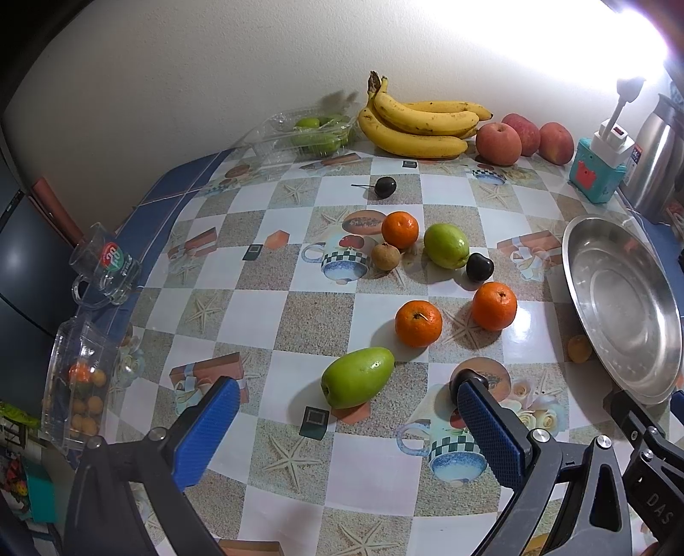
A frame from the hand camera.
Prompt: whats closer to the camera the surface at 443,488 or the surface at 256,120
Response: the surface at 443,488

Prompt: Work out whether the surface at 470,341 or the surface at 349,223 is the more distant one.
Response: the surface at 349,223

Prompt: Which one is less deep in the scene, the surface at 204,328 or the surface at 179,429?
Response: the surface at 179,429

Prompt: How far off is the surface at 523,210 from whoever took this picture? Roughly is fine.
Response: 25 centimetres

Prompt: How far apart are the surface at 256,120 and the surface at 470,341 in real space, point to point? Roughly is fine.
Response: 55 centimetres

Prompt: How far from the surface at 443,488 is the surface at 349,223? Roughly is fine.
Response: 27 centimetres

